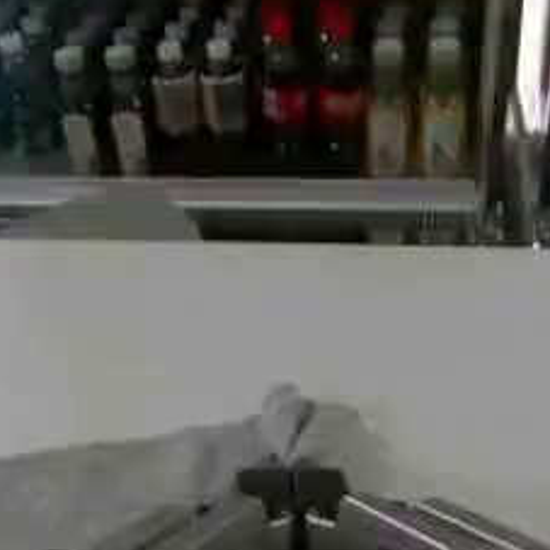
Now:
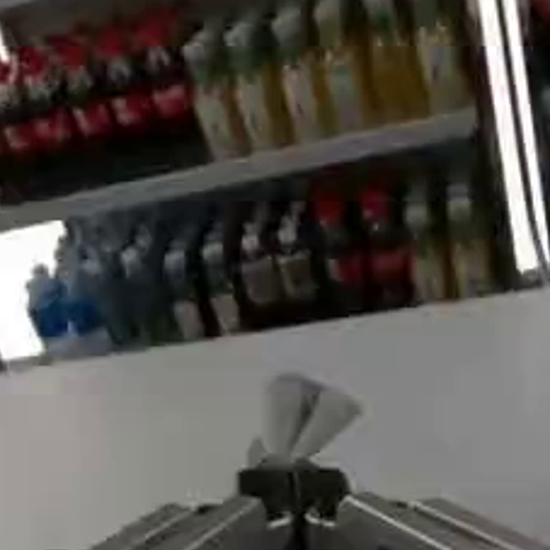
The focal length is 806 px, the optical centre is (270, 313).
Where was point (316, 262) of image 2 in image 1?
[250, 91]
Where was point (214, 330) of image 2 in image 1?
[112, 161]
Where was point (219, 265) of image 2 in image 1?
[125, 74]
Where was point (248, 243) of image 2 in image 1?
[167, 51]
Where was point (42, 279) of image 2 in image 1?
out of view
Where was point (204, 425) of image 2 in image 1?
[14, 454]
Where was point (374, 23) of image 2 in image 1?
out of view
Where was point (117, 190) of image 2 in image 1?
out of view
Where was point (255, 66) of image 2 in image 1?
out of view
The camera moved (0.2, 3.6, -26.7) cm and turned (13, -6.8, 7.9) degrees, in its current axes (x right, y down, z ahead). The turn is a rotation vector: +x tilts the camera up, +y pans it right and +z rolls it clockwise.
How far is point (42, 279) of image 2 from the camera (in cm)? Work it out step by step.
In image 1: out of view, so can't triangulate
Estimated depth ~ 154.5 cm
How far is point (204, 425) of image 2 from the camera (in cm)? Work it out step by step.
In image 1: (14, 454)
Lens distortion: small
With the camera's turn undone = (14, 454) rotated by (-13, 6.8, -7.9) degrees = (137, 676)
Shift in y = 676 - 425 = 251 px
Pixels from centre = 676 - 313 = 363 px
Depth = (focal length * move down - pixels from centre * move ahead) / shift = (806 * 3.6 - 363 * (-26.7)) / 251 = (2901.6 - (-9692.1)) / 251 = 12593.7 / 251 = 50.2 cm
